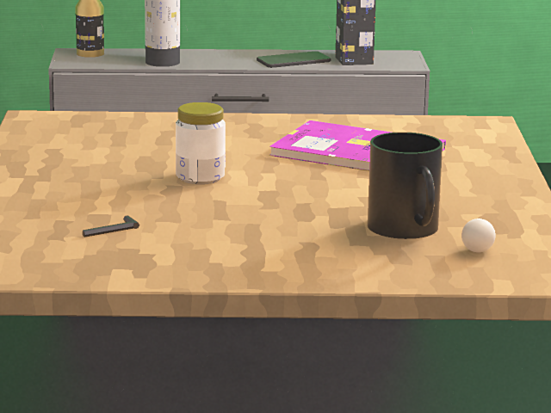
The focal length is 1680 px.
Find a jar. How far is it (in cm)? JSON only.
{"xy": [200, 143], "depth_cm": 217.5}
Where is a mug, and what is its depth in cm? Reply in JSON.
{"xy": [405, 185], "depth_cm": 200.0}
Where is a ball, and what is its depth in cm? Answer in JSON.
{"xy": [478, 235], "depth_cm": 196.1}
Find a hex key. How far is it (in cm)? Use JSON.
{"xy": [112, 227], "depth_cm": 202.5}
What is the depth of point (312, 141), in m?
2.342
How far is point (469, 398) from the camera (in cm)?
330.0
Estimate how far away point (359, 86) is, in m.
3.658
